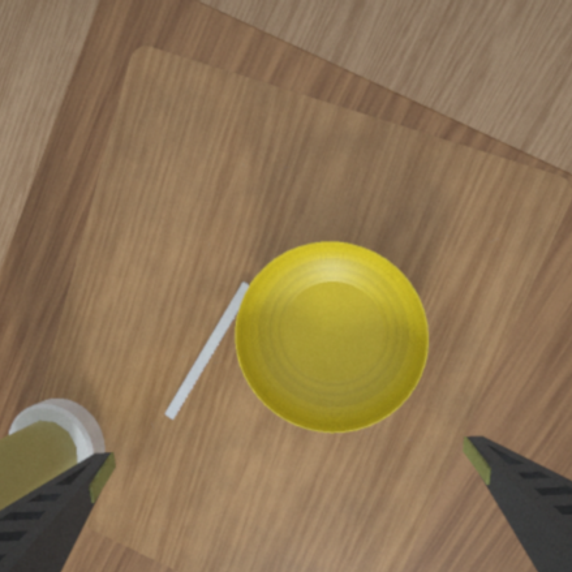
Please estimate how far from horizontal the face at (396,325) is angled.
Around 33 deg.
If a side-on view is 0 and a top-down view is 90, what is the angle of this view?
Around 79 deg.
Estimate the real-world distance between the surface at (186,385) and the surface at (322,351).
Around 12.6 cm.
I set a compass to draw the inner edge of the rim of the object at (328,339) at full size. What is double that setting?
Around 14.1 cm.
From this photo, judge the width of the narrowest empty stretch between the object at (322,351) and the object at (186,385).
Around 2.0 cm.
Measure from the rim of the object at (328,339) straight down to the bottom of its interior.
Around 3.8 cm.
